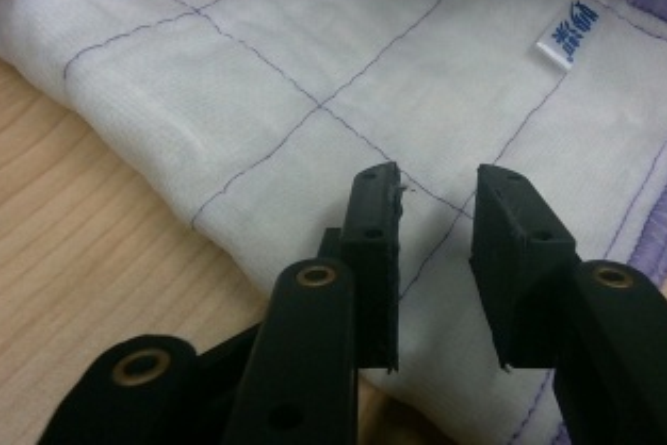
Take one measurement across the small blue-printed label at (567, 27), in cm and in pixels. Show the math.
Real size ≈ 1.2 cm
Opposite edges: (555, 19), (585, 39)
Size in the image = √((585 − 555)² + (39 − 19)²) = 36 px
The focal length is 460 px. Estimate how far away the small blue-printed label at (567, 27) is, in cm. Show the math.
Distance from the camera = focal length × real size / size in the image = 460 × 1.2 / 36 = 15.3 cm
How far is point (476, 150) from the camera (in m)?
0.13
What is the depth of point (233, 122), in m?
0.12
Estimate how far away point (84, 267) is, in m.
0.10
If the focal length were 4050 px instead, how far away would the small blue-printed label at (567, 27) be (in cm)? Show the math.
Distance from the camera = focal length × real size / size in the image = 4050 × 1.2 / 36 = 135.0 cm
